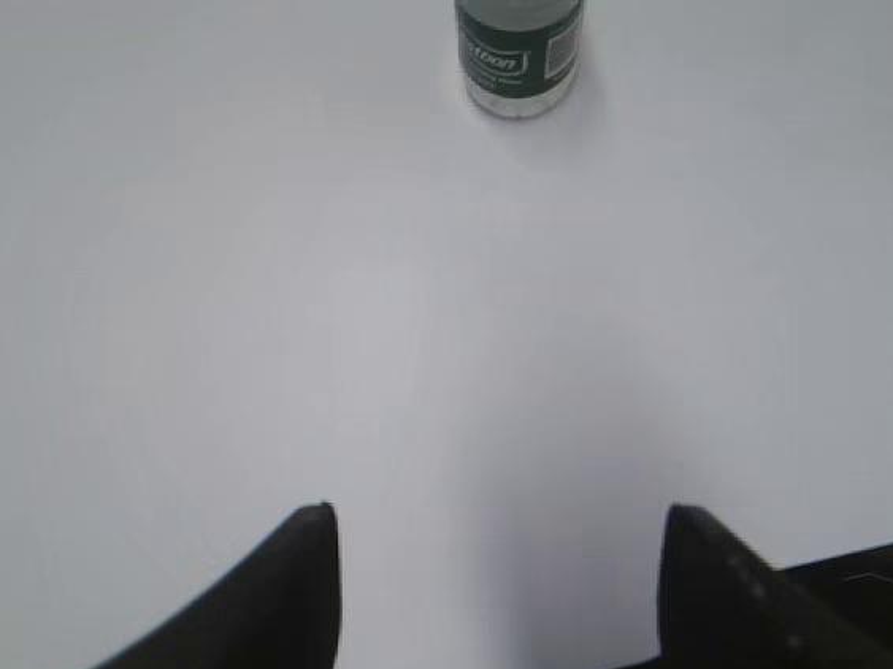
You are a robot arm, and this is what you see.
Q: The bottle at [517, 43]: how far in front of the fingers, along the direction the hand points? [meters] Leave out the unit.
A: 0.253
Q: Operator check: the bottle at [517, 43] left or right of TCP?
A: right
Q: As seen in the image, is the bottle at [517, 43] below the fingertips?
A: no
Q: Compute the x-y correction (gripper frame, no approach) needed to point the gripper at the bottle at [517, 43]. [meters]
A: right by 0.012 / up by 0.076
